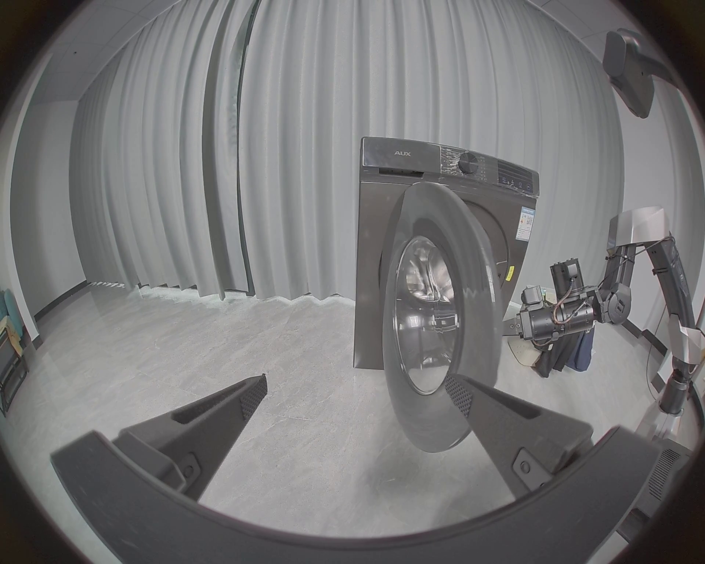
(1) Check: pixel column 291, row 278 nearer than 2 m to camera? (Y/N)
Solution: Y.
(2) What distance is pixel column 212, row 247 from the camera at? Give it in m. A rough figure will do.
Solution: 0.99 m.
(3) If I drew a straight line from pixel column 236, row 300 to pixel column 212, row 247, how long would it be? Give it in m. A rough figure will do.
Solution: 0.44 m.
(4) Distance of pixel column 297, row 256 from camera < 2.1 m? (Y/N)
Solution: Y.
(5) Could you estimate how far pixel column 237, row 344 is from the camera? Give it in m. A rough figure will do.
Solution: 0.87 m.
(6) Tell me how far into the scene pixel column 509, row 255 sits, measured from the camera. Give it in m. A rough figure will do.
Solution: 0.53 m.
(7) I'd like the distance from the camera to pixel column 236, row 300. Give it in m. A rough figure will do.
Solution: 1.26 m.
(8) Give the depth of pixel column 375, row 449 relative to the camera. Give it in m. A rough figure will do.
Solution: 0.47 m.
